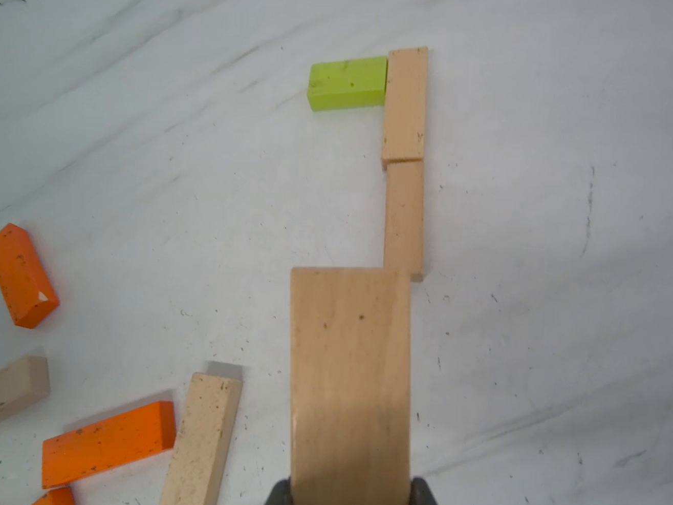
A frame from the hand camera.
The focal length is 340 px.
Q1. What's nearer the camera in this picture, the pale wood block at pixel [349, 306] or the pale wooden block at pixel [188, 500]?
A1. The pale wood block

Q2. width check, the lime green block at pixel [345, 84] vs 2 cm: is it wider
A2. Yes

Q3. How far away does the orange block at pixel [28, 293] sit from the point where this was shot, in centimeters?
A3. 26.8 cm

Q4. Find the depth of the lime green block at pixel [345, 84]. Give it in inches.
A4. 10.2 in

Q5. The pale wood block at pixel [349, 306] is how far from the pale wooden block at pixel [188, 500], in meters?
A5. 0.180 m

